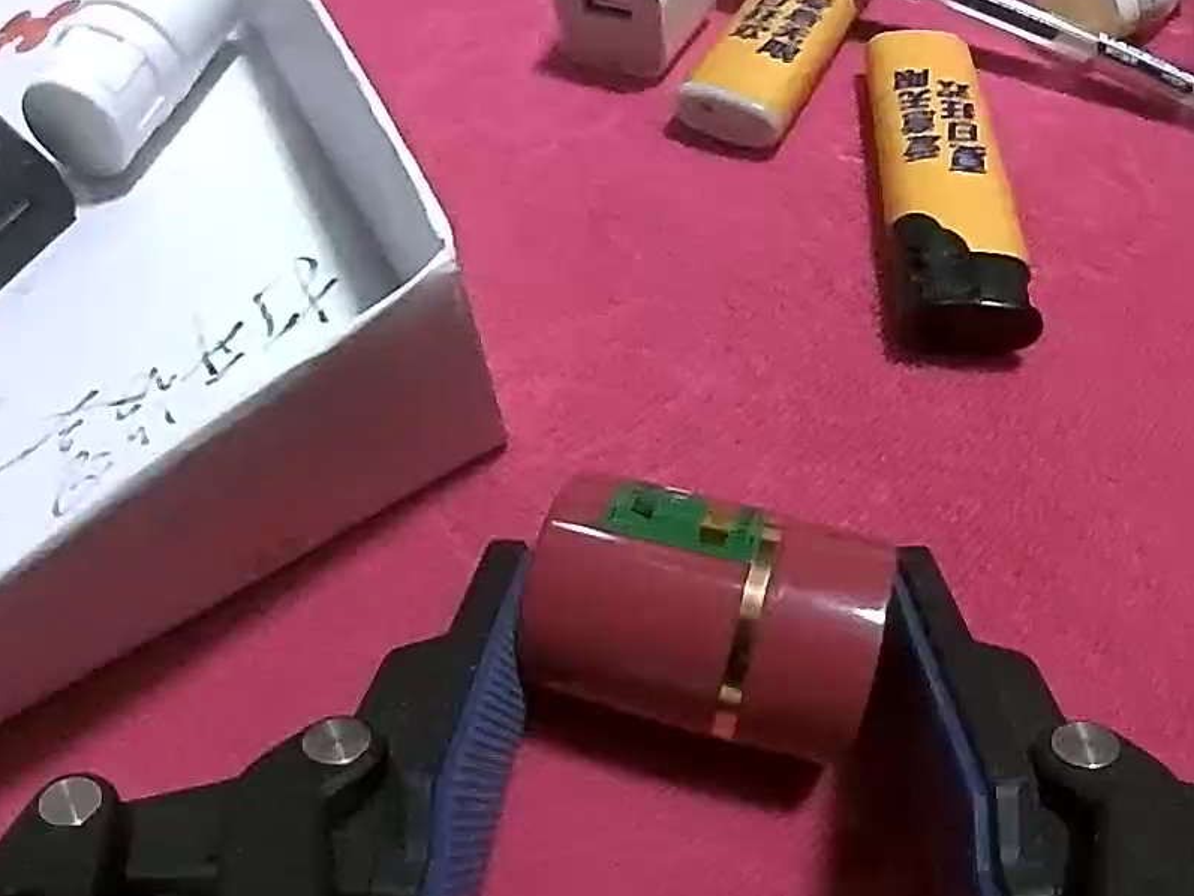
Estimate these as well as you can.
What does the red cylindrical container at (670, 606) measure across?
Probably around 2.7 centimetres.
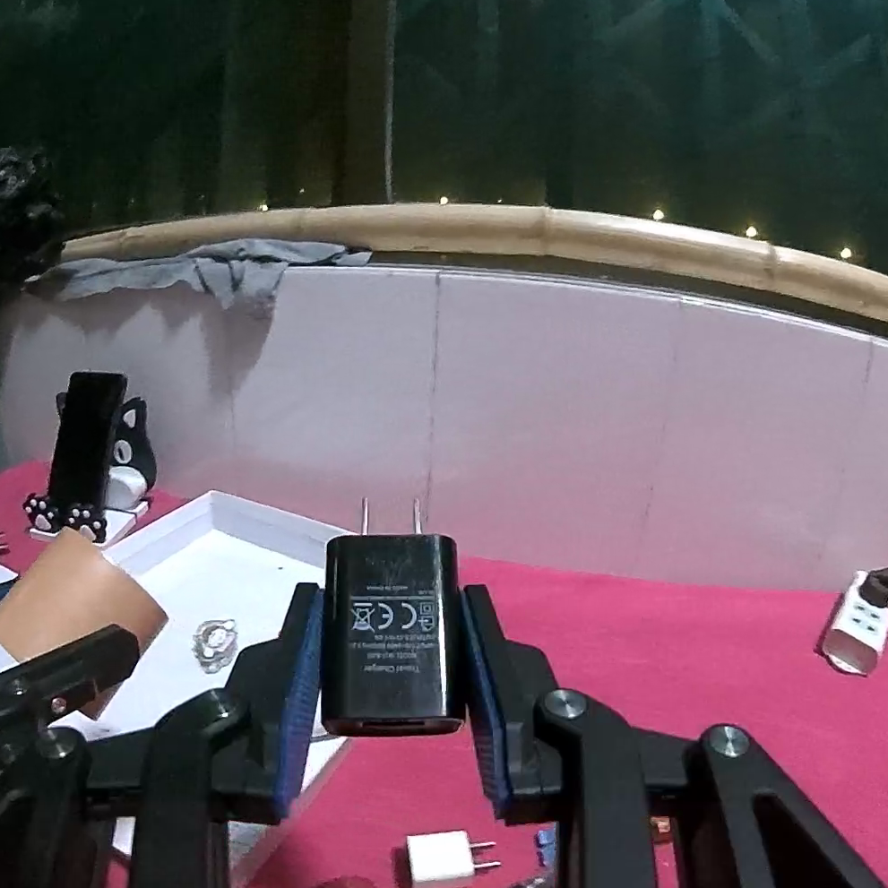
What does the black charger at (393, 651) measure across?
Probably around 2.8 centimetres.
